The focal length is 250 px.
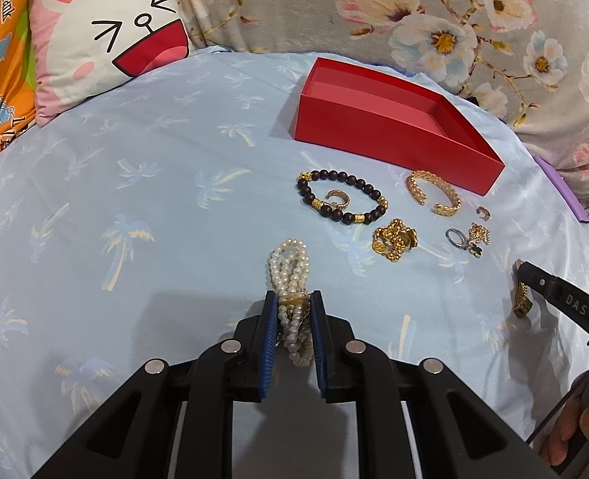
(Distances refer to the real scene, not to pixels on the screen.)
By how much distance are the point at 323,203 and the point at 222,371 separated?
137 mm

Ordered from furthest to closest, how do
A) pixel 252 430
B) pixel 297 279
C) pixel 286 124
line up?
1. pixel 286 124
2. pixel 297 279
3. pixel 252 430

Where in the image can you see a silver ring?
(456,237)

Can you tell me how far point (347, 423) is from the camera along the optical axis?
0.095 m

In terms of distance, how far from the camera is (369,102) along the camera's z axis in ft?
1.175

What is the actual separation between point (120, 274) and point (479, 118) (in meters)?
0.653

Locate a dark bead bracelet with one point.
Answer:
[340, 197]

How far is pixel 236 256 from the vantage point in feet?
0.477

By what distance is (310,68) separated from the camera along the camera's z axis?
1.346ft

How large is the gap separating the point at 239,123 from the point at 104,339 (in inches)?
9.44

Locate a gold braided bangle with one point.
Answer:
[433,191]

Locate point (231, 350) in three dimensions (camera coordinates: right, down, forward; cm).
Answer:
(-2.0, 3.5, 7.3)

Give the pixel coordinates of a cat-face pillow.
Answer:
(103,47)

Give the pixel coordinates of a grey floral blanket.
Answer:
(458, 14)

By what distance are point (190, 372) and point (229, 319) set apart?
54 mm

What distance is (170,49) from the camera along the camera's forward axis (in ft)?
1.169

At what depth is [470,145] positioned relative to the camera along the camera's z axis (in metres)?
0.276

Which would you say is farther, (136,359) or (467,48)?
(467,48)

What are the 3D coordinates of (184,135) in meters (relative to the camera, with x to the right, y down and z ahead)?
(-0.111, -0.105, 0.223)

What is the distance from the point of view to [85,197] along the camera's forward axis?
0.504ft

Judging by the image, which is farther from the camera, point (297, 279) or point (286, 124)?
point (286, 124)

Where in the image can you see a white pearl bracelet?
(289,261)

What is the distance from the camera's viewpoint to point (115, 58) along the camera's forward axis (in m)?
0.272
